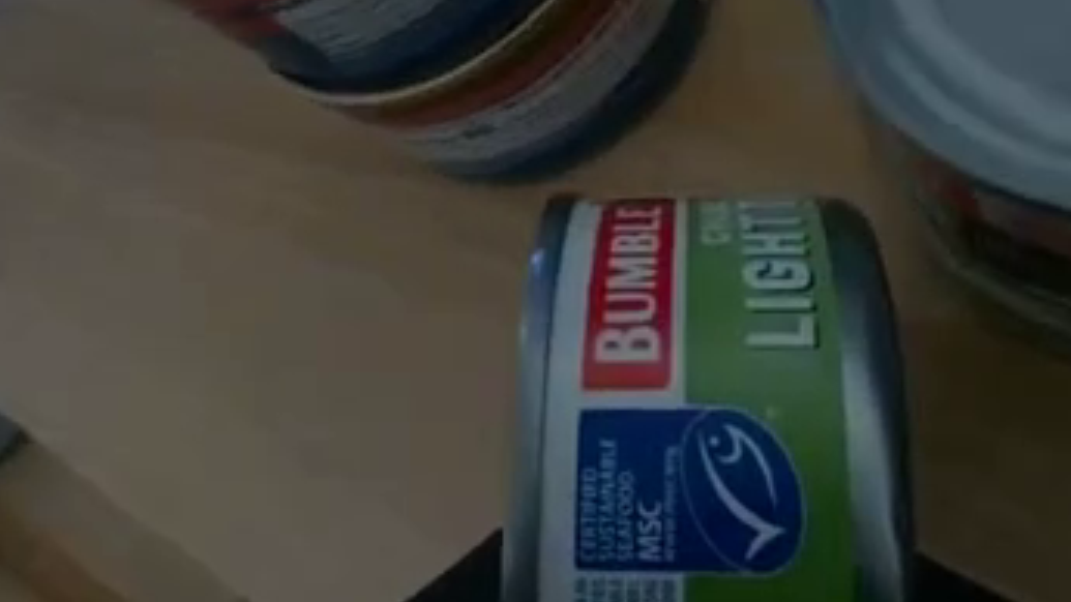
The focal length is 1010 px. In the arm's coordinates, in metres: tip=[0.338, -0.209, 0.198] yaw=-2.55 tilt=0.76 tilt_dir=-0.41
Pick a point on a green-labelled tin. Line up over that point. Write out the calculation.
Green-labelled tin: pixel (718, 541)
Where the gripper would land: (683, 562)
Gap right in the picture ≈ 0.015 m
Gap up in the picture ≈ -0.001 m
Picture right, in the arm's axes = (cos(yaw), sin(yaw)) = (cos(-2.55), sin(-2.55)) = (-0.830, -0.558)
Picture up, in the arm's axes = (-sin(yaw), cos(yaw)) = (0.558, -0.830)
Move = gap right × picture right + gap up × picture up = 0.015 × (-0.830, -0.558) + (-0.001) × (0.558, -0.830) = (-0.013, -0.008) m
Goal = tip + move = (0.338, -0.209) + (-0.013, -0.008) = (0.325, -0.217) m
Distance to move = √((-0.013)² + (-0.008)²) = 0.015 m
Lined up to begin with (within 0.02 m)? 0.015 < 0.02, so yes
